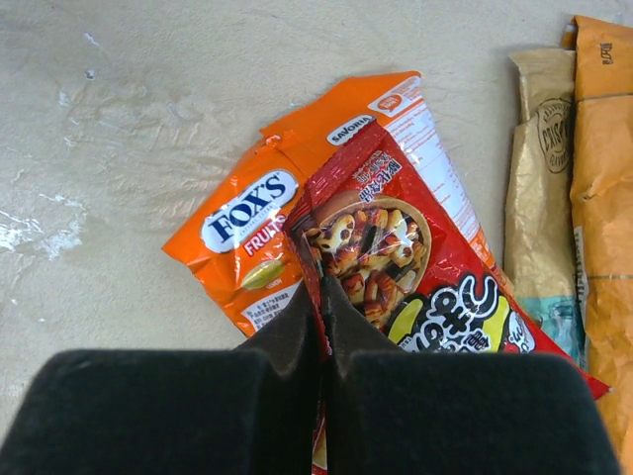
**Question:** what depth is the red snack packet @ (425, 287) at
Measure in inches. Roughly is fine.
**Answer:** Maybe 6 in.

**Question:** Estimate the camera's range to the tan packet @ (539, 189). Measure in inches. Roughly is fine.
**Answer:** Its depth is about 8 in.

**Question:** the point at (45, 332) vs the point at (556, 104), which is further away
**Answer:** It's the point at (556, 104).

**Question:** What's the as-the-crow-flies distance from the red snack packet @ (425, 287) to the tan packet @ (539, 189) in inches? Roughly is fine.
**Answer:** Estimated: 5 in.

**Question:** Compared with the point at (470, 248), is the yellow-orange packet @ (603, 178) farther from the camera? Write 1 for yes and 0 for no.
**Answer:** 1

